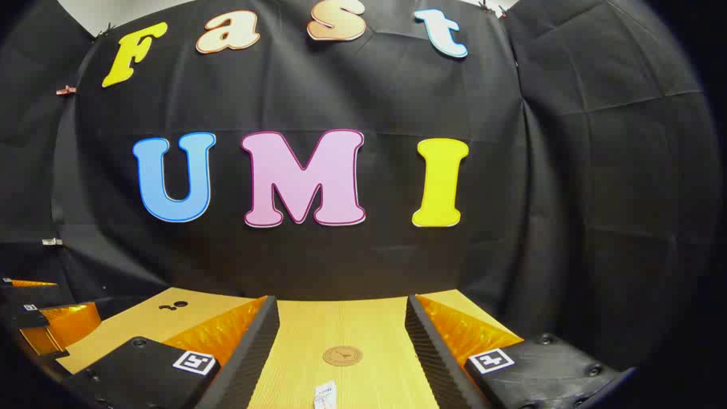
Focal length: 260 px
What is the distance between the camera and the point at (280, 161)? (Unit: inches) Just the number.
27.9

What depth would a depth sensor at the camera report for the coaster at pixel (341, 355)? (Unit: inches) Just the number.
19.6

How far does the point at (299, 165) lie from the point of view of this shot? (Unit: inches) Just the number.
28.5

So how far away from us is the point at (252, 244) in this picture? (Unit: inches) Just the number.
29.7

